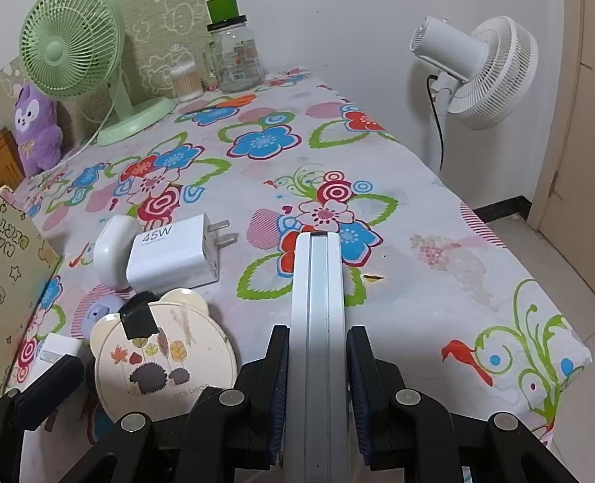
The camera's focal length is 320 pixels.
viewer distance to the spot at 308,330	112 mm
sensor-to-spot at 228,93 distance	546 mm
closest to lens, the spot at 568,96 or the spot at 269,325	the spot at 269,325
